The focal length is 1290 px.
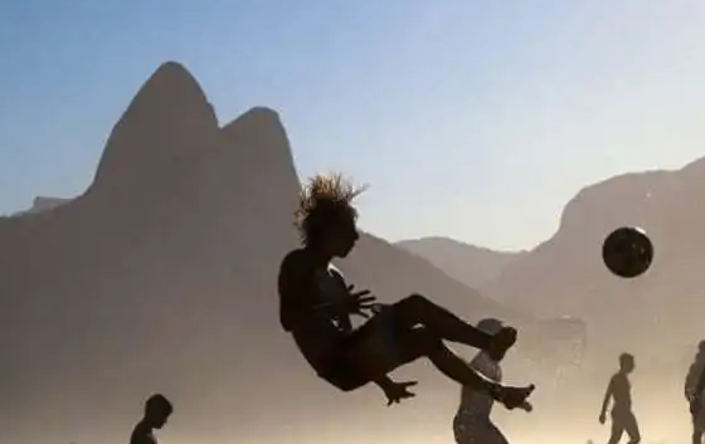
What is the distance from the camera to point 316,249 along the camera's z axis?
7.07m

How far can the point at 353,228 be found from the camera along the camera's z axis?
23.6ft

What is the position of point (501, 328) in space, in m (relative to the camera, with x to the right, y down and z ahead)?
(0.78, 0.56, 6.79)

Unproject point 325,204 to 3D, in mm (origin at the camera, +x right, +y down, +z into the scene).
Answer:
(-153, -98, 7257)

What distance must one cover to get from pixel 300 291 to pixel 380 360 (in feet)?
1.89

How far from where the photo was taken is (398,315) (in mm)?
6657

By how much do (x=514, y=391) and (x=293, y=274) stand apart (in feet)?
4.35

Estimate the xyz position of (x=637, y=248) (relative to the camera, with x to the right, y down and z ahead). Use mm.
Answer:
(2013, 188, 9158)

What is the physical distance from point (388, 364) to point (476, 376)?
1.60 feet

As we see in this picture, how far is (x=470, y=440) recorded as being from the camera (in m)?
15.5

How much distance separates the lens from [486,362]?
14.8 metres

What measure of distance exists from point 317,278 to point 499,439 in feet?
30.3

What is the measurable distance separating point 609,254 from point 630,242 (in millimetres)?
187

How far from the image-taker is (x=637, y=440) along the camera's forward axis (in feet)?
80.0

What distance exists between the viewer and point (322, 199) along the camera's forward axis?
7288 mm

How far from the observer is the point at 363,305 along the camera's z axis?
274 inches

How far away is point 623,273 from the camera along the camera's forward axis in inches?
357

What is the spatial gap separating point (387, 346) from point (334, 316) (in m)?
0.34
